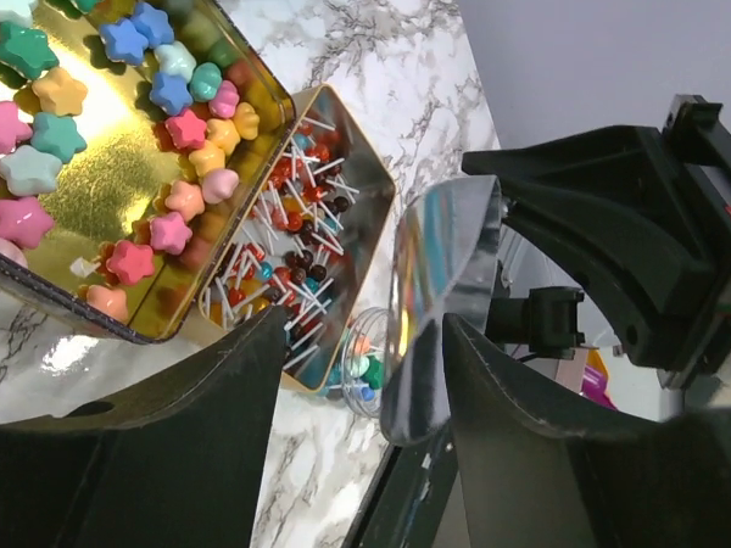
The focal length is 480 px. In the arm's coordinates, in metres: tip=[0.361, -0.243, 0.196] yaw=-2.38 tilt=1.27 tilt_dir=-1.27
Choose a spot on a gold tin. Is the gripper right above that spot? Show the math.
Gold tin: at (112, 185)
Going straight down, the gripper lands at: (112, 326)
Offset right in the picture ≈ -0.002 m
Offset up in the picture ≈ 0.075 m
Picture right, in the arm's axes = (cos(yaw), sin(yaw)) = (cos(-2.38), sin(-2.38)) = (-0.724, -0.690)
Picture up, in the arm's axes = (-sin(yaw), cos(yaw)) = (0.690, -0.724)
Move = offset right × picture right + offset up × picture up = -0.002 × (-0.724, -0.690) + 0.075 × (0.690, -0.724) = (0.053, -0.053) m
Target = tip + move = (0.361, -0.243) + (0.053, -0.053) = (0.414, -0.296) m
Distance to move = √(0.053² + (-0.053)²) = 0.075 m
Lined up (within 0.02 m)? 0.075 ≥ 0.02, so no
